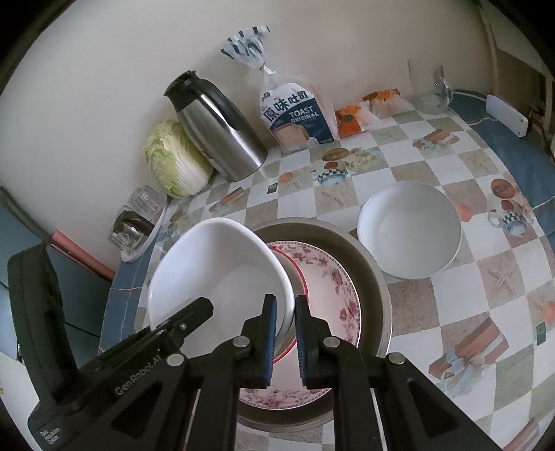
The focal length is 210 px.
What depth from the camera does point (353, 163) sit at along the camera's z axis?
0.337 m

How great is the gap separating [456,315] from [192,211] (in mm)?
566

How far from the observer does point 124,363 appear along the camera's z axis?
0.068 metres

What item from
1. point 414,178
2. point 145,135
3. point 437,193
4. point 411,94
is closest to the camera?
point 437,193

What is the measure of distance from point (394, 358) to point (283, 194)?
0.342 m

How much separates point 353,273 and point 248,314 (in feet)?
0.344

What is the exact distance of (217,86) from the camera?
0.384 m

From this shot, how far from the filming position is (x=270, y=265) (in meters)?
0.130

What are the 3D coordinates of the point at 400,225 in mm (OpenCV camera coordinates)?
(138, -22, 219)

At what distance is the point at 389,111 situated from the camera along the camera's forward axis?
1.141ft

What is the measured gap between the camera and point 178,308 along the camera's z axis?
0.157m

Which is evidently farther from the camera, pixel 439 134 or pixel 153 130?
pixel 153 130

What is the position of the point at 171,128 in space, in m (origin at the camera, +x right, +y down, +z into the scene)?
(-0.253, -0.268, 0.390)

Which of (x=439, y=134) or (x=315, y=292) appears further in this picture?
(x=439, y=134)

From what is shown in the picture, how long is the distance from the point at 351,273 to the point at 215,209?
0.356m

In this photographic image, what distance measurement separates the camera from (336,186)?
33.0 centimetres

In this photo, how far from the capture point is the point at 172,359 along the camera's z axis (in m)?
0.063
